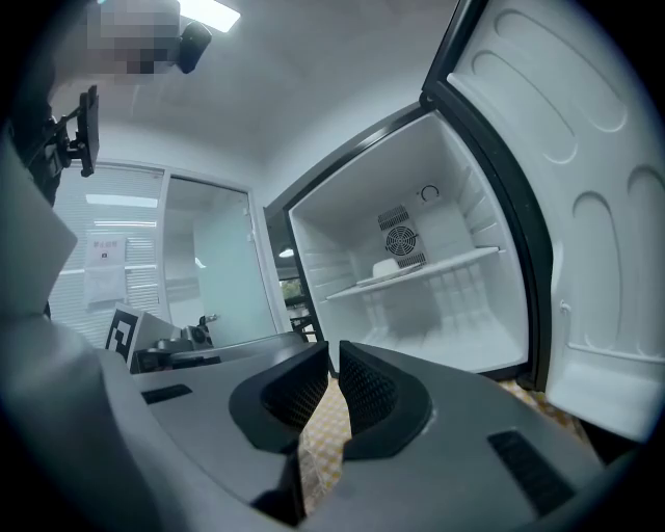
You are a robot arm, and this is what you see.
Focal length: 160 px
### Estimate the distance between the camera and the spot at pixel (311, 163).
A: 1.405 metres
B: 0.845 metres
A

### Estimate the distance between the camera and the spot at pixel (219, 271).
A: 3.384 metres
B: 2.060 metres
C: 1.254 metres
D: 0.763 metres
C

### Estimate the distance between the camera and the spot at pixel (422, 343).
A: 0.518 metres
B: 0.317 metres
B

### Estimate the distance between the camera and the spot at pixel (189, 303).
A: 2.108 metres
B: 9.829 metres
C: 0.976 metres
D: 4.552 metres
C

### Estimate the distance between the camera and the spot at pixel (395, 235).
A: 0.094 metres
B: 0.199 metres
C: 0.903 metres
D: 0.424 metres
D

